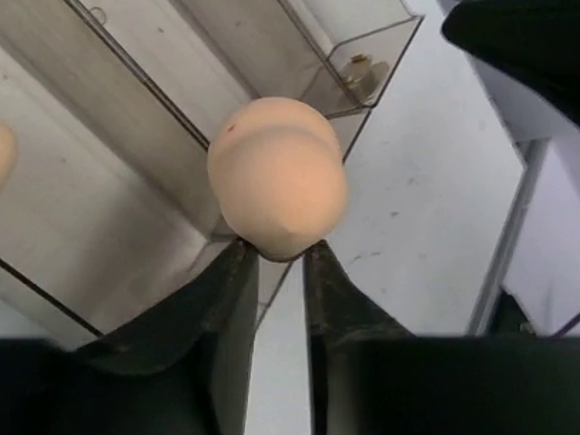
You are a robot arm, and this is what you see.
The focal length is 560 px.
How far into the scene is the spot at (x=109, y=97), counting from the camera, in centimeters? 25.1 cm from the camera.
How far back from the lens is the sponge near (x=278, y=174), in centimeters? The camera is 13.3 cm from the sponge near (x=278, y=174).
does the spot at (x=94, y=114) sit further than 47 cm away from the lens no
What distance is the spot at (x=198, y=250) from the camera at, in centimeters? I'd say 28.0 cm.
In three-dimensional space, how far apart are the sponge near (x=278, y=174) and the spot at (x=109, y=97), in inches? Just about 5.9 in.
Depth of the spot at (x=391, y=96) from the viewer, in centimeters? It's 39.7 cm away.
